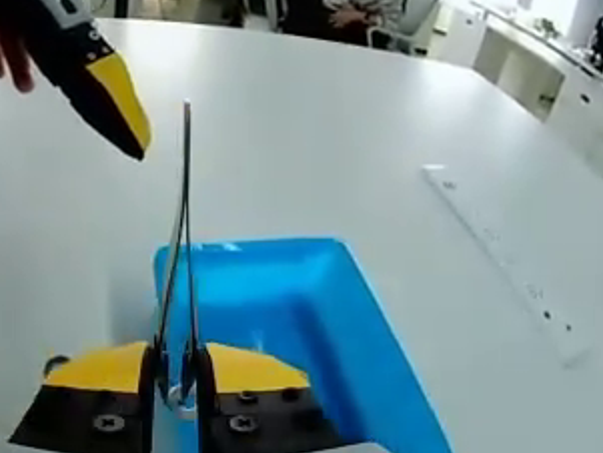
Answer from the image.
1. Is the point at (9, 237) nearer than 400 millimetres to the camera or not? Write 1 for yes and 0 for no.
1
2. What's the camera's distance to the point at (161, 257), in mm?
218 millimetres, roughly.
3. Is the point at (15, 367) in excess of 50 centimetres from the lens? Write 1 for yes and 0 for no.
0
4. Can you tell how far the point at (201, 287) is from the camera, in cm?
It's roughly 25.1 centimetres from the lens.
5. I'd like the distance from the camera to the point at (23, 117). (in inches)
That's 13.6 inches.
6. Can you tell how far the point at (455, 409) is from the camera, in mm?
It's 268 millimetres away.
